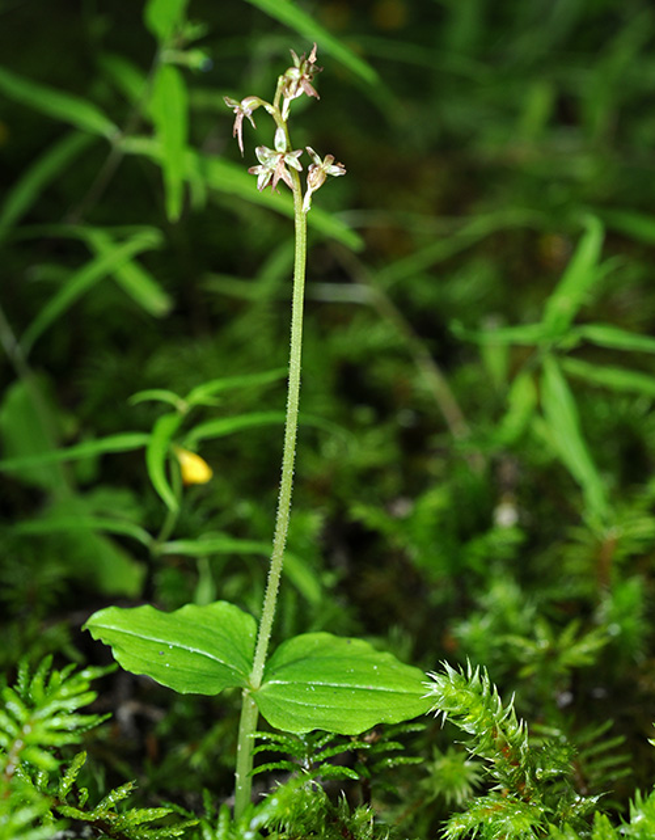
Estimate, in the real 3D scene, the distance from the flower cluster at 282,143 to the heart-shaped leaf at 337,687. 63 mm
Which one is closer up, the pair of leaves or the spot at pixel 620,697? The pair of leaves
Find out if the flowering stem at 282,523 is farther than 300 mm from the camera Nope
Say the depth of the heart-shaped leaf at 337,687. 139 mm
